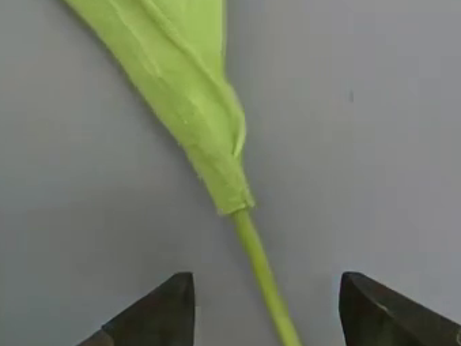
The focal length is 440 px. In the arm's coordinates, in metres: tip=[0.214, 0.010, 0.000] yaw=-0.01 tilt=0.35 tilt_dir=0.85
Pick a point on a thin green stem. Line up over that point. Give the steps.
Thin green stem: pixel (275, 307)
Going straight down, the gripper lands at: (260, 288)
Error right in the picture ≈ 0.005 m
Error up in the picture ≈ -0.006 m
Picture right, in the arm's axes = (cos(yaw), sin(yaw)) = (cos(-0.01), sin(-0.01)) = (1.000, -0.010)
Picture up, in the arm's axes = (-sin(yaw), cos(yaw)) = (0.010, 1.000)
Move = error right * picture right + error up * picture up = 0.005 * (1.000, -0.010) + (-0.006) * (0.010, 1.000) = (0.005, -0.006) m
Goal = tip + move = (0.214, 0.010) + (0.005, -0.006) = (0.219, 0.004) m
Distance to move = sqrt(0.005^2 + (-0.006)^2) = 0.008 m
Lined up already (within 0.02 m)? 0.008 < 0.02, so yes
